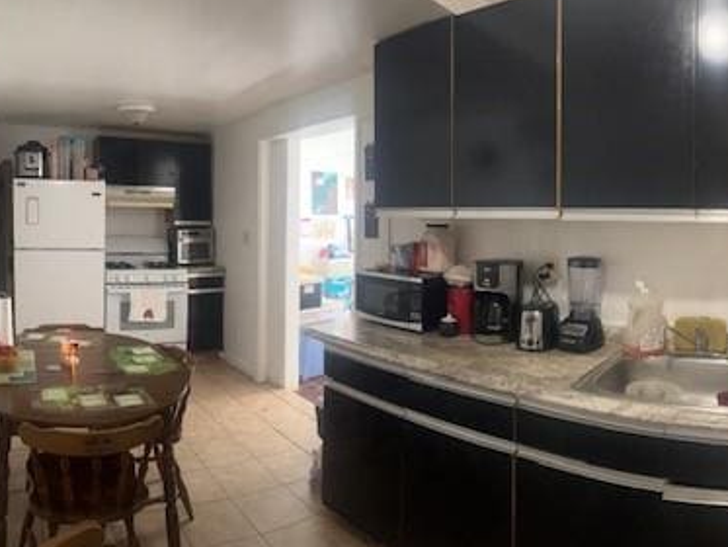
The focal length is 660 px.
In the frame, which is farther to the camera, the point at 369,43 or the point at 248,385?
the point at 248,385

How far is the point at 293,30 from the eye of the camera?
2769 mm

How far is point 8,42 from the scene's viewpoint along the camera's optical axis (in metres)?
3.17

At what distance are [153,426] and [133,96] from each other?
10.1ft

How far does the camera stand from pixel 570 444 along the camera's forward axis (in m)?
1.62

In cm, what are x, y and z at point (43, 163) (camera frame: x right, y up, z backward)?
(-231, 80, -518)

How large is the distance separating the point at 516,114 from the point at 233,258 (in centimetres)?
394

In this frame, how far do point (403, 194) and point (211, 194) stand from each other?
3.94 meters

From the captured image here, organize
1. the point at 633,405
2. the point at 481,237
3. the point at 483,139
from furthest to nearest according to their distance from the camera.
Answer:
the point at 481,237 > the point at 483,139 > the point at 633,405

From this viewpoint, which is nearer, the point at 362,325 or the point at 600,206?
the point at 600,206

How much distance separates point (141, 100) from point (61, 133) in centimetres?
173

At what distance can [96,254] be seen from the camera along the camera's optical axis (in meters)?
5.04

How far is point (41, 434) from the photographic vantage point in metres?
1.92

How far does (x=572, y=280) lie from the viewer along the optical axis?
2311 mm

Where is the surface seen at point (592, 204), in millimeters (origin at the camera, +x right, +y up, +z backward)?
(699, 212, -1955)

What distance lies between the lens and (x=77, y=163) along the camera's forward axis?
209 inches

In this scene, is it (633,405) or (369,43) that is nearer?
(633,405)

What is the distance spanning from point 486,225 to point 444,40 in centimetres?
73

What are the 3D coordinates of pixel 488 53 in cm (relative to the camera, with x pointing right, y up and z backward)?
(42, 74, -220)

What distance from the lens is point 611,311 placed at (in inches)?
90.0

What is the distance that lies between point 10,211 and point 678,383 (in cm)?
457

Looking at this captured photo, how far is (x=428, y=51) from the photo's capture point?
2416mm

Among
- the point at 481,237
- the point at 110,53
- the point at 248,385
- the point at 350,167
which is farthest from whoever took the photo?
the point at 350,167
